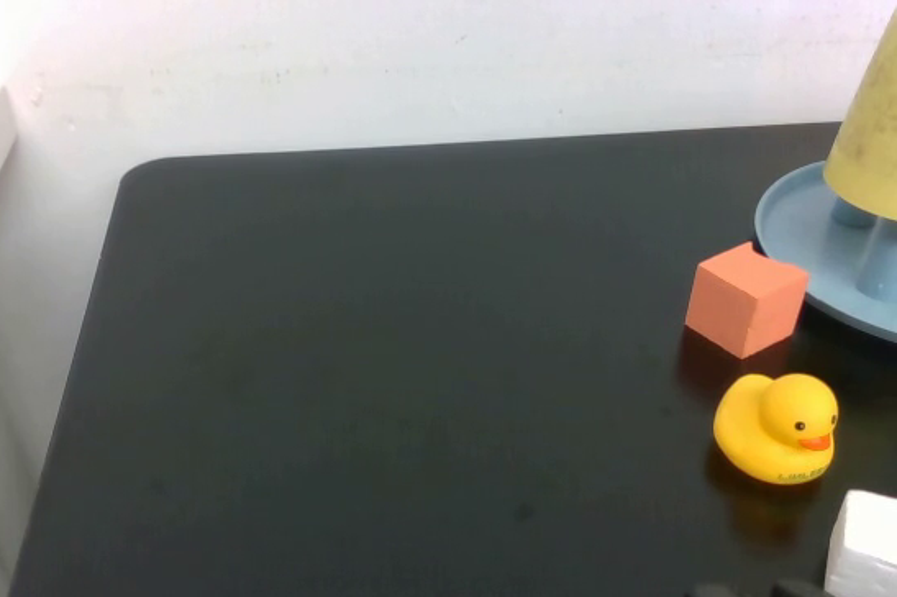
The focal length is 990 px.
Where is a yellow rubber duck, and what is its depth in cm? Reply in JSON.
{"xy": [774, 425], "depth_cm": 42.7}
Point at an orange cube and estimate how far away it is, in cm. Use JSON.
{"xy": [745, 302], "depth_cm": 49.3}
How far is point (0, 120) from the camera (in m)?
0.644
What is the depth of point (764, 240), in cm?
58.4
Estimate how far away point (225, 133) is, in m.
0.687
